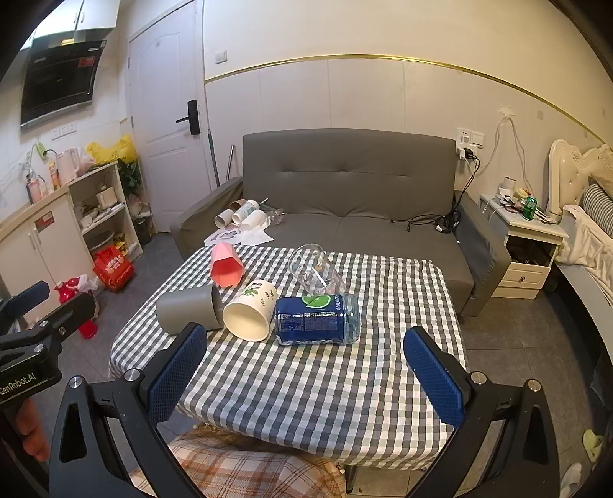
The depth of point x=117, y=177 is 132.3 centimeters.
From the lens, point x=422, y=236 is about 97.9 centimeters away.
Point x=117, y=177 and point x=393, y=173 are 193.7 centimeters apart.
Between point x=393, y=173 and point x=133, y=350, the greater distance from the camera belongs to point x=393, y=173.
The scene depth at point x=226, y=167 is 143.4 centimeters.
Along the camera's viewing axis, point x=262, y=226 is 113.8 centimeters out.
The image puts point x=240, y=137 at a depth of 130.0 centimeters.
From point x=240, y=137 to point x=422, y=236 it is 119.1 centimeters.
